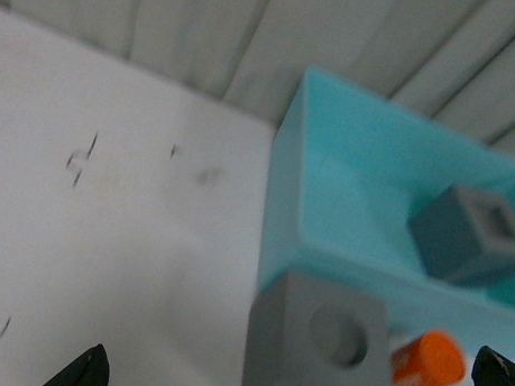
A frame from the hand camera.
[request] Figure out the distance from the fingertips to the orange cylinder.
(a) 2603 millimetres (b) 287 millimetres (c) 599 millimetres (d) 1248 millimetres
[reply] (b) 287 millimetres
